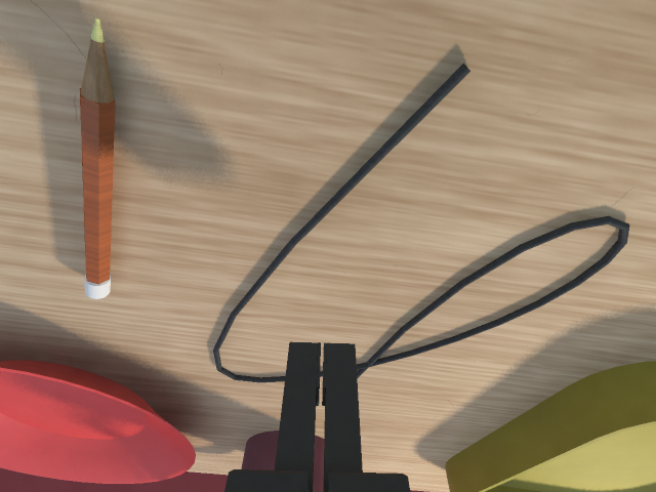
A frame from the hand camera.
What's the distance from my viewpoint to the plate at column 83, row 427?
around 0.258 m
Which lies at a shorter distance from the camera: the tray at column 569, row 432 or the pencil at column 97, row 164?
the pencil
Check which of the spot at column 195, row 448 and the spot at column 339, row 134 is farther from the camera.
the spot at column 195, row 448
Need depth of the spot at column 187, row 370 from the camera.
around 0.207 m
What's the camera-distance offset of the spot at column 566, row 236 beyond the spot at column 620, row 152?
around 0.023 m
